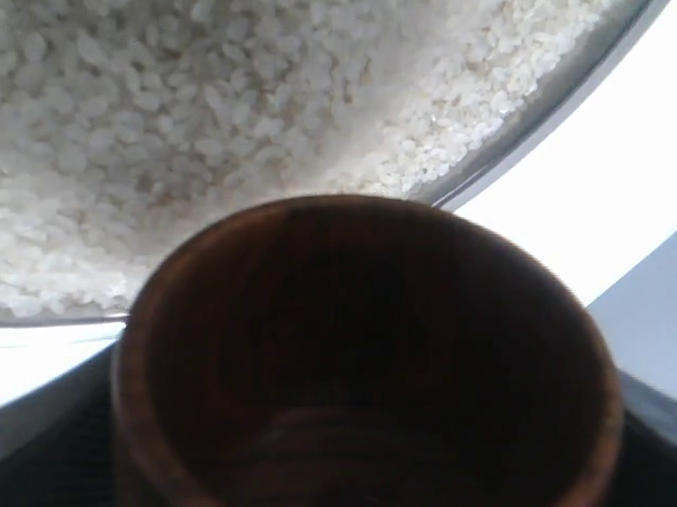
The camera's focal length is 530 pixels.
I want to know how far the rice near 210,113 is from the camera. It may not be in the frame, in which case answer "absent".

Roughly 0.102 meters.

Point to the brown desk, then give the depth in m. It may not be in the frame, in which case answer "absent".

absent

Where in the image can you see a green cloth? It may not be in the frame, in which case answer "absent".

absent

distance from camera to point 393,219?

0.106 meters.

